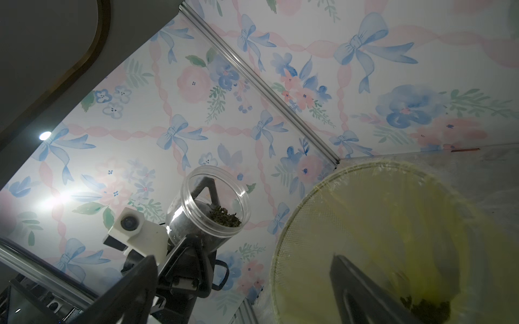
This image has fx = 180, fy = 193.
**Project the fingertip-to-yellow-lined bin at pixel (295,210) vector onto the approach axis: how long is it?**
9.3in

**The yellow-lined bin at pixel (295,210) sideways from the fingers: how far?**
right by 3.7in

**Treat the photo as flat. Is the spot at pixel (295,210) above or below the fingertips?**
above

